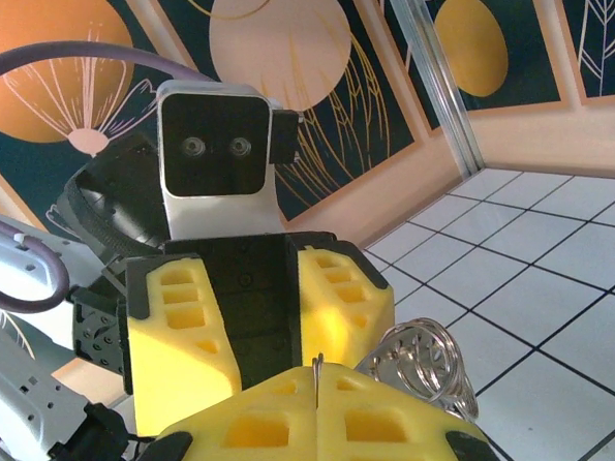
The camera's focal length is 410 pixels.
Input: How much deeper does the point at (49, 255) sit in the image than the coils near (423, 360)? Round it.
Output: 7 inches
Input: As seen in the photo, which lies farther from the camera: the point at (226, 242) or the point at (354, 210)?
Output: The point at (354, 210)
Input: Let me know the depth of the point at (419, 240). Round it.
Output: 28 inches
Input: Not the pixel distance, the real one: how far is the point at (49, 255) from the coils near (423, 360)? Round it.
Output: 11 inches
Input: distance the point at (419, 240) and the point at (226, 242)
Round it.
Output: 23 inches
